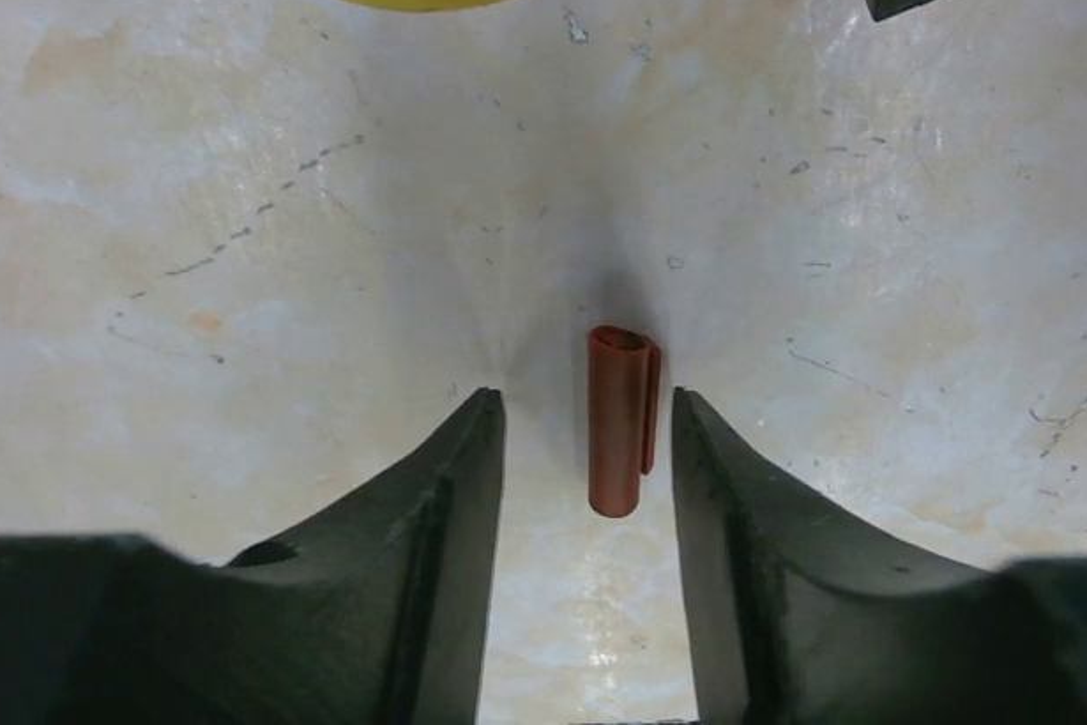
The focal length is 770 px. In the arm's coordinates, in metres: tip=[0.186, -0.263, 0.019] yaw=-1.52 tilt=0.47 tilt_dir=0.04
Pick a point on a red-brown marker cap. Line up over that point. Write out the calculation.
Red-brown marker cap: pixel (624, 358)
Where the gripper would land: (583, 389)
Offset right in the image ≈ 0.007 m
Offset up in the image ≈ 0.009 m
Image right, in the arm's axes = (cos(yaw), sin(yaw)) = (cos(-1.52), sin(-1.52)) = (0.051, -0.999)
Image up, in the arm's axes = (-sin(yaw), cos(yaw)) = (0.999, 0.051)
Move = offset right × image right + offset up × image up = 0.007 × (0.051, -0.999) + 0.009 × (0.999, 0.051) = (0.009, -0.007) m
New position = tip + move = (0.186, -0.263) + (0.009, -0.007) = (0.195, -0.270) m
Distance to move = √(0.009² + (-0.007)²) = 0.011 m
Lined up to begin with (within 0.02 m)? 0.011 < 0.02, so yes
